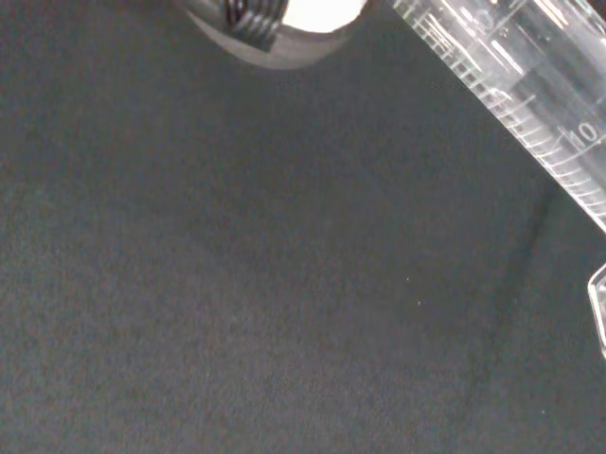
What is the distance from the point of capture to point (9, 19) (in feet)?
0.83

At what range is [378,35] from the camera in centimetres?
26.7

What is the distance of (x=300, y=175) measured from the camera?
0.885 feet

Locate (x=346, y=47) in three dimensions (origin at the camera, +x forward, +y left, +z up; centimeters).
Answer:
(26.6, -1.9, 8.3)

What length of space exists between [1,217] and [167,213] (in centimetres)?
7.2

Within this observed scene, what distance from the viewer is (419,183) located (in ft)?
0.90

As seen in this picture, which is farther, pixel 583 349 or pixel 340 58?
pixel 583 349

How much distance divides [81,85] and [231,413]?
0.17 m

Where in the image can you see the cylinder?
(529, 85)

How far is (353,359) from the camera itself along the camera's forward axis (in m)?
0.28

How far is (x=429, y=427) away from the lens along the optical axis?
28.5cm

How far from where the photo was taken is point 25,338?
266 mm

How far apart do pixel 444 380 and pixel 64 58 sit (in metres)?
0.23

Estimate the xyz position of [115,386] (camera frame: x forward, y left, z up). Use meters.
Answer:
(0.271, 0.088, -0.074)

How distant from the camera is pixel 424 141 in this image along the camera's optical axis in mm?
273

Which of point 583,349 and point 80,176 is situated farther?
point 583,349

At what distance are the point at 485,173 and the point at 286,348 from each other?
0.415 ft
